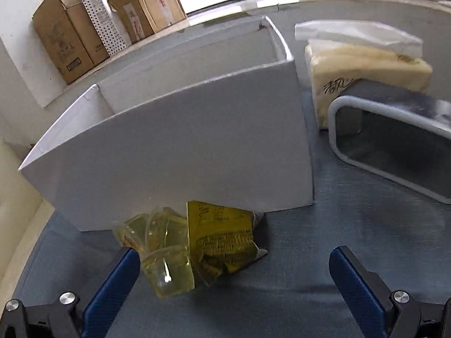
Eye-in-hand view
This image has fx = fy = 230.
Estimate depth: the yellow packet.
5.9 inches
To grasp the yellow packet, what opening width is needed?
1.9 inches
